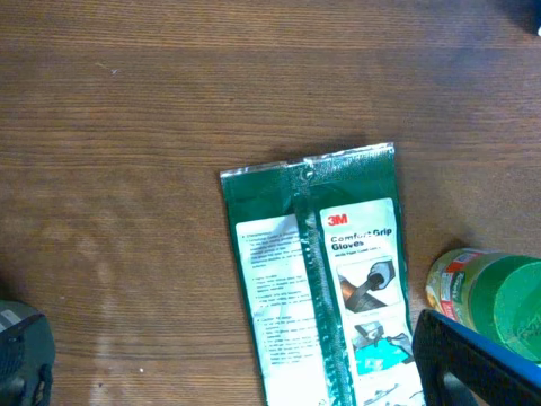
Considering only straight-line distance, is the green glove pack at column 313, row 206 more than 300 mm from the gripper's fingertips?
No
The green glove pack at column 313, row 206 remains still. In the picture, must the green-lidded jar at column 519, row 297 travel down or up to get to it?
up
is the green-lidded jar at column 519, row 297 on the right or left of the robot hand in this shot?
right
